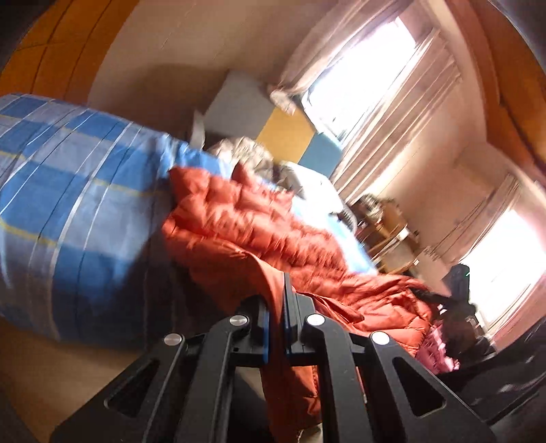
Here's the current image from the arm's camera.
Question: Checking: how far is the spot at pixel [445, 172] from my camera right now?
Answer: approx. 2.37 meters

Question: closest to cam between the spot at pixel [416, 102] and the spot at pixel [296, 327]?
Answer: the spot at pixel [296, 327]

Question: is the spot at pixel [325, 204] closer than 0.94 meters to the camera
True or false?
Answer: false

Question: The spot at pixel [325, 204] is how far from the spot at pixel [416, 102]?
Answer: approx. 1.51 meters

